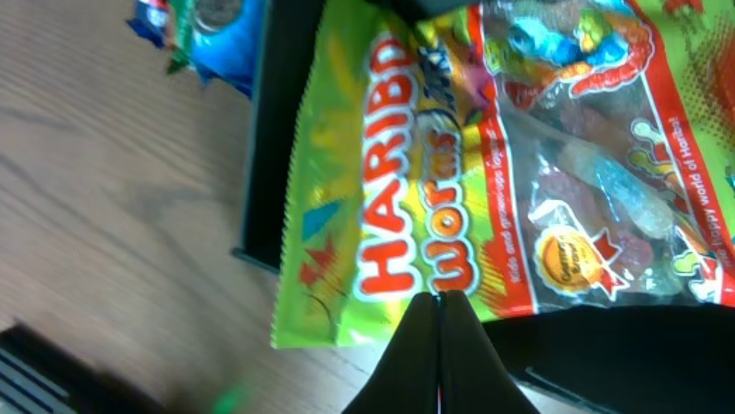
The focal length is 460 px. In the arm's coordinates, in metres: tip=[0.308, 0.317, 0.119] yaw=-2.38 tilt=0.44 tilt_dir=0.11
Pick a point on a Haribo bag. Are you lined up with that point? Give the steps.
Haribo bag: pixel (544, 166)
Spot straight below the gripper: (504, 228)
Error right in the picture ≈ 0.012 m
Error up in the picture ≈ 0.021 m
Picture right, in the arm's axes = (cos(yaw), sin(yaw)) = (cos(-2.38), sin(-2.38)) = (-0.724, -0.690)
Picture up, in the arm's axes = (-sin(yaw), cos(yaw)) = (0.690, -0.724)
Move = error right * picture right + error up * picture up = 0.012 * (-0.724, -0.690) + 0.021 * (0.690, -0.724) = (0.006, -0.023) m
New position = tip + move = (0.308, 0.317) + (0.006, -0.023) = (0.314, 0.294) m
Length of the move = sqrt(0.006^2 + (-0.023)^2) = 0.024 m
Lined up (within 0.02 m)? 0.024 >= 0.02, so no
